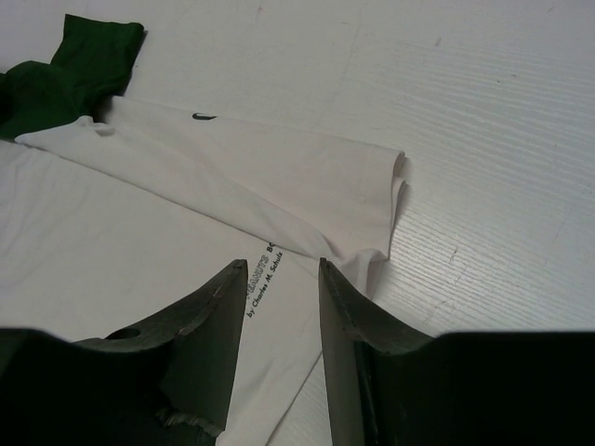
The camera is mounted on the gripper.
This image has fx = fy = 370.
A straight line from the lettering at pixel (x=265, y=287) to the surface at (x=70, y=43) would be 0.495 metres long.
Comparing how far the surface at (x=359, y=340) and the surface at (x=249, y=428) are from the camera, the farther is the surface at (x=249, y=428).
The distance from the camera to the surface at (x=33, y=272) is 0.421 metres.
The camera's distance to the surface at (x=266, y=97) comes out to 0.338 metres.
